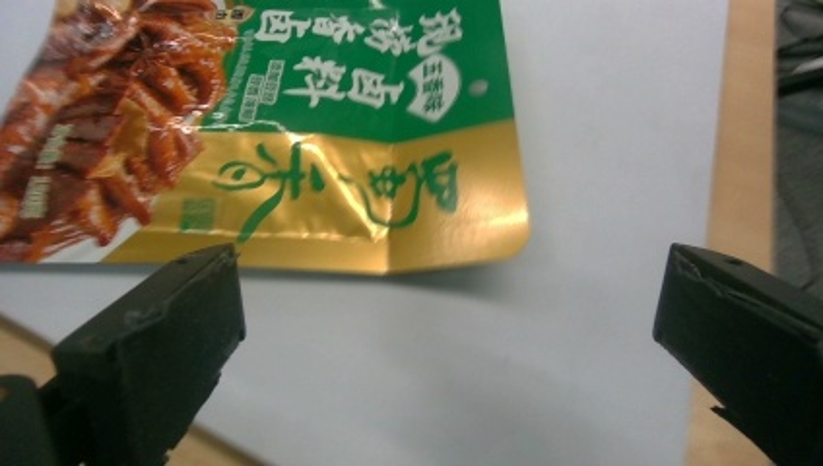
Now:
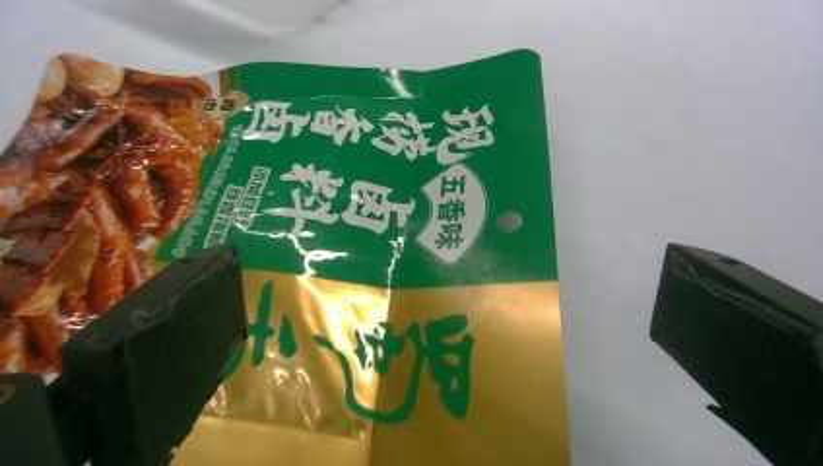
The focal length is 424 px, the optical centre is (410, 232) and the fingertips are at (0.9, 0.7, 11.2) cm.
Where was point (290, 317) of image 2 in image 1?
[316, 164]
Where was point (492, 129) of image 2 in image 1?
[460, 26]
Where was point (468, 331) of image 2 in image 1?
[453, 160]
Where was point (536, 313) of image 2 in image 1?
[500, 143]
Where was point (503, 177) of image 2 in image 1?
[471, 60]
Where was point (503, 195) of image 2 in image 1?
[472, 71]
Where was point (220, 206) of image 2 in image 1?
[247, 90]
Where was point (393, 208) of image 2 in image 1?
[387, 89]
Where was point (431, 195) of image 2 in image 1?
[416, 77]
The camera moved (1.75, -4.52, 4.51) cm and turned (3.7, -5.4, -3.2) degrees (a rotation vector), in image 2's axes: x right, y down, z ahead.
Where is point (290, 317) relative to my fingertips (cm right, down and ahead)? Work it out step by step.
Same point in image 1: (316, 164)
Lens distortion: small
With the camera's turn undone = (316, 164) rotated by (-3.7, 5.4, 3.2) degrees = (361, 189)
Parallax in y = 189 − 317 = -128 px
Pixels from centre = 189 − 232 = -43 px
Depth = (focal length × move down − pixels from centre × move ahead) / parallax = (424 × (-4.52) − (-43) × 4.51) / (-128) = (-1916.48 − (-193.93)) / (-128) = -1722.55 / (-128) = 13.5 cm
Right of the camera = (x − centre x) × depth / focal length = (290 − 410) × 13.5 / 424 = -3.8 cm
Down from the camera = (y − centre y) × depth / focal length = (317 − 232) × 13.5 / 424 = 2.7 cm
From the fingertips = (right, down, depth) − fingertips = (-3.8, 2.7, 13.5) − (0.9, 0.7, 11.2) = (-4.7, 2.0, 2.3) cm
Between the fingers? no
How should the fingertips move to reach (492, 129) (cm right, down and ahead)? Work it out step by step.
Same point in image 1: (460, 26)
Lens distortion: small
With the camera's turn undone = (460, 26) rotated by (-3.7, 5.4, 3.2) degrees = (510, 60)
Parallax in y = 60 − 129 = -69 px
Pixels from centre = 60 − 232 = -172 px
Depth = (focal length × move down − pixels from centre × move ahead) / parallax = (424 × (-4.52) − (-172) × 4.51) / (-69) = (-1916.48 − (-775.72)) / (-69) = -1140.76 / (-69) = 16.5 cm
Right of the camera = (x − centre x) × depth / focal length = (492 − 410) × 16.5 / 424 = 3.2 cm
Down from the camera = (y − centre y) × depth / focal length = (129 − 232) × 16.5 / 424 = -4.0 cm
From the fingertips = (right, down, depth) − fingertips = (3.2, -4.0, 16.5) − (0.9, 0.7, 11.2) = (2.3, -4.7, 5.3) cm
Between the fingers? no
